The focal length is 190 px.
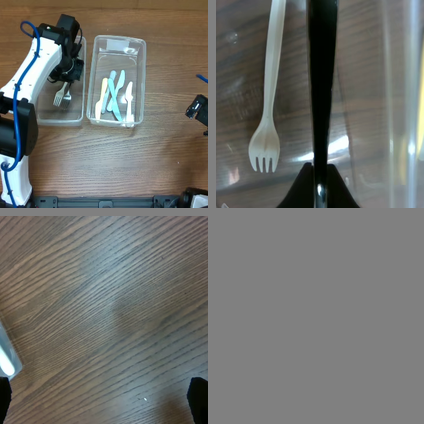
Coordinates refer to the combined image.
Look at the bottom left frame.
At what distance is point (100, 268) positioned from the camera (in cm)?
24.3

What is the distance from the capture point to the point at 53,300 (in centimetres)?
26.4

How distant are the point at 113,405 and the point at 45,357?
125 millimetres

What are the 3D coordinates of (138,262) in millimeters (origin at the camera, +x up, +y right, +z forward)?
(71, 43, 233)

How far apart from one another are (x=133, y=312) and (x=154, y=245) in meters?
0.086

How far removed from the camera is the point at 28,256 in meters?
0.258

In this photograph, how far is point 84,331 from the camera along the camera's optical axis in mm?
264

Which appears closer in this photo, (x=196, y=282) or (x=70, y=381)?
(x=196, y=282)

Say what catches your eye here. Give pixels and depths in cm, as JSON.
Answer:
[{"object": "bare counter", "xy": [115, 302], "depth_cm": 24.8}]

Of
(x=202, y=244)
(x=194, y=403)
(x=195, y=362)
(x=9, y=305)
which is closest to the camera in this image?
(x=194, y=403)

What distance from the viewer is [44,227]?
24.6cm

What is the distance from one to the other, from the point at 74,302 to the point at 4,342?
13.2 centimetres

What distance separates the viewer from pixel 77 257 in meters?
0.246

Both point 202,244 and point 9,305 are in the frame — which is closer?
point 202,244

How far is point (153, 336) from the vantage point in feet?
0.812

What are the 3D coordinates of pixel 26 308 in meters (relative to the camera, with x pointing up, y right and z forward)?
(0.017, -0.116, 0.274)

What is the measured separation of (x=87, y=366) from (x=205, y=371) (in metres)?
0.157

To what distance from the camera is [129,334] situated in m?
0.253
